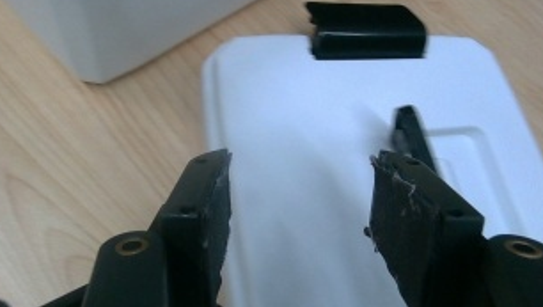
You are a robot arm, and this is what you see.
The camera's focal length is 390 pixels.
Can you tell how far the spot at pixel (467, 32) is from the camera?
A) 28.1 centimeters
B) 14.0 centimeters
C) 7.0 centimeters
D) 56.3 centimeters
A
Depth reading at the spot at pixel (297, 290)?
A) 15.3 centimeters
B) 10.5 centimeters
A
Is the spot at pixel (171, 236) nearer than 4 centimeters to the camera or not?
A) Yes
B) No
B
